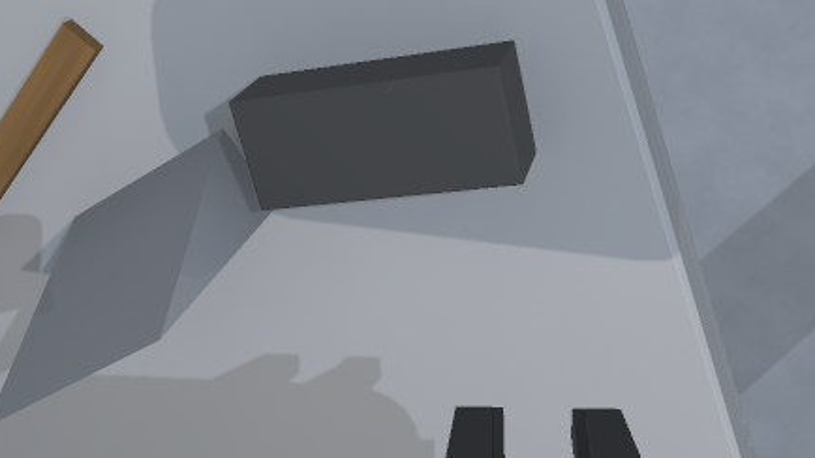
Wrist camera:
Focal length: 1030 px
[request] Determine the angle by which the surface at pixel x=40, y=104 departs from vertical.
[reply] 90 deg
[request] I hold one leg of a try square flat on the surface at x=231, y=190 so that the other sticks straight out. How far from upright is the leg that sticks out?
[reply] 90 deg
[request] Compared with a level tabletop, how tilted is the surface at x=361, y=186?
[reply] 0 deg
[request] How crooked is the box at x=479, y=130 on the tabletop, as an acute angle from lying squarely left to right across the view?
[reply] 14 deg
